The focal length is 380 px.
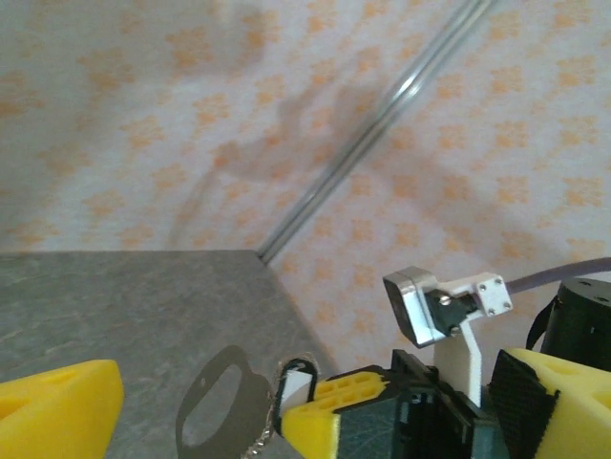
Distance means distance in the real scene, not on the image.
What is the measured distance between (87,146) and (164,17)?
178mm

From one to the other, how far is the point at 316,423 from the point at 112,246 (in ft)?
1.69

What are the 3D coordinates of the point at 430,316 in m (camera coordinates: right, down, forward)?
(0.074, 0.050, 0.215)

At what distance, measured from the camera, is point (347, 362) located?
787 millimetres

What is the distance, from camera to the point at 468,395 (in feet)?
0.68

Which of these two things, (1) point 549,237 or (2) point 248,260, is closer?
(1) point 549,237

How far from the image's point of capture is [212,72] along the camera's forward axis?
474mm

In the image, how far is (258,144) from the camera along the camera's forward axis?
2.047ft

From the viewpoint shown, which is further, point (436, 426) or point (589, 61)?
point (589, 61)

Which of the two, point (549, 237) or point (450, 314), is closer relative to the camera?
point (450, 314)

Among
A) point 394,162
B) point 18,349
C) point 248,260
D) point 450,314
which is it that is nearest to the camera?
point 450,314

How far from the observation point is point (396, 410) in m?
0.20

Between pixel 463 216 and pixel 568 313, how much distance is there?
480 mm

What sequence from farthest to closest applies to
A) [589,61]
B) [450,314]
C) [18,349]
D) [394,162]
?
[394,162] → [589,61] → [18,349] → [450,314]

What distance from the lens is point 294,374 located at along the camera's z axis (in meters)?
0.22

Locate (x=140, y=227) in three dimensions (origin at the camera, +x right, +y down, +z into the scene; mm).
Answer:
(-261, -5, 610)

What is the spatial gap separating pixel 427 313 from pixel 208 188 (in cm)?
49.2

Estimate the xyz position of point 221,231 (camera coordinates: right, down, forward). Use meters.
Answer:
(-0.160, 0.003, 0.753)

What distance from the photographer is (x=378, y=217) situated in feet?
2.49

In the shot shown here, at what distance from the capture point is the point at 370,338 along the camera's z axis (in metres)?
0.76

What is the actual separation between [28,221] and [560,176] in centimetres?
77.0

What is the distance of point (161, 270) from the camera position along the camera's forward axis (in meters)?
0.65

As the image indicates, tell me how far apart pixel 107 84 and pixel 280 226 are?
0.51 metres
